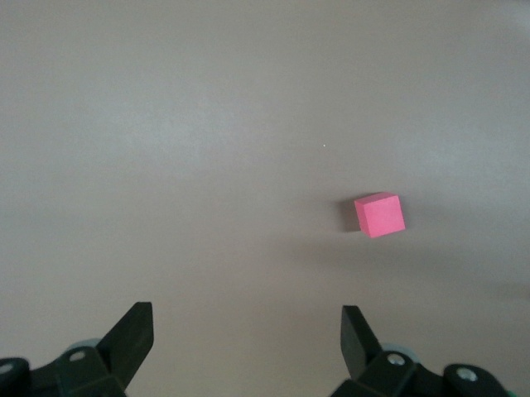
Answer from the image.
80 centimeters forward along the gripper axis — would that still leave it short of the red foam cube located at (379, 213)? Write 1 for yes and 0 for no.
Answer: 0
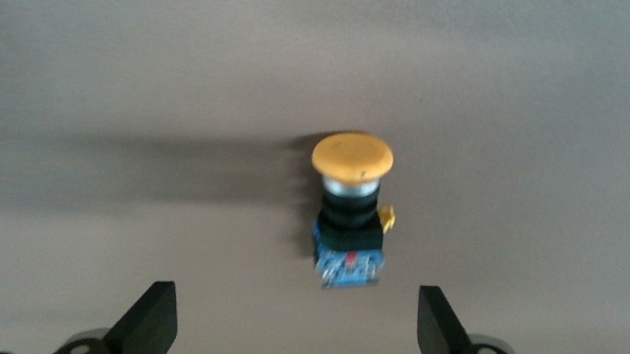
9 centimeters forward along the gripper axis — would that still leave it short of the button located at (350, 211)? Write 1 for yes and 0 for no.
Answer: 0
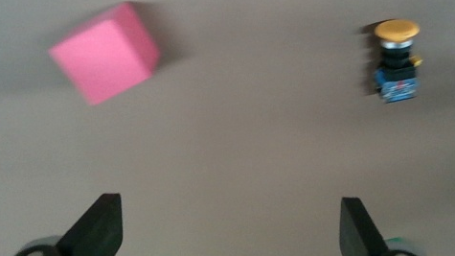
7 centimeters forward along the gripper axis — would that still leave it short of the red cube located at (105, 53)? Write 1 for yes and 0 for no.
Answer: 1
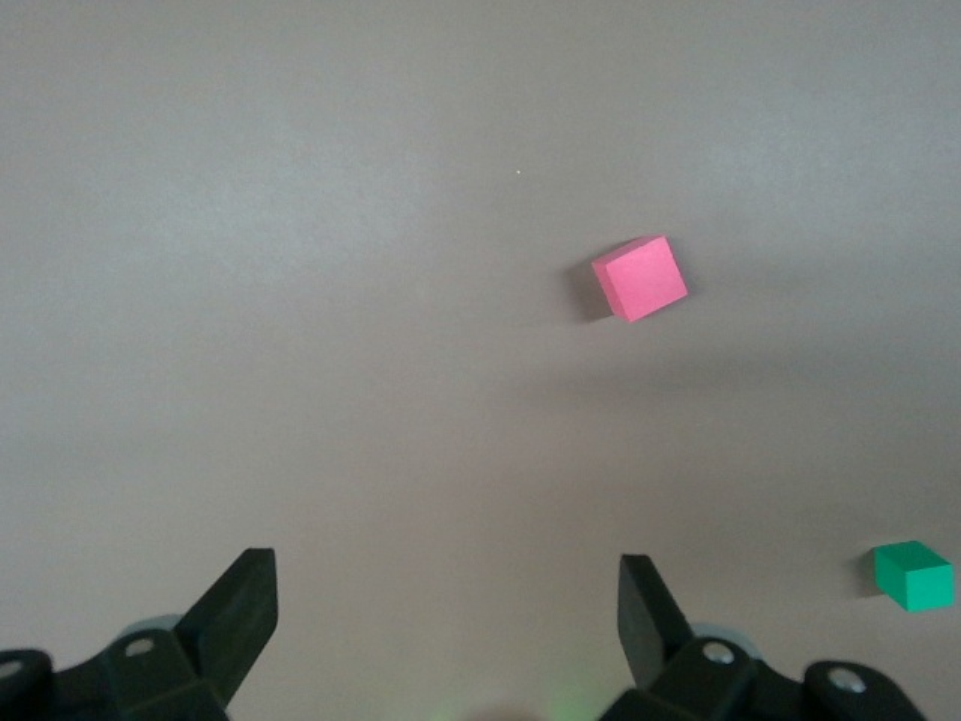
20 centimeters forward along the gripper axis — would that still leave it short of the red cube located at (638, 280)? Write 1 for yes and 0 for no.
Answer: 1
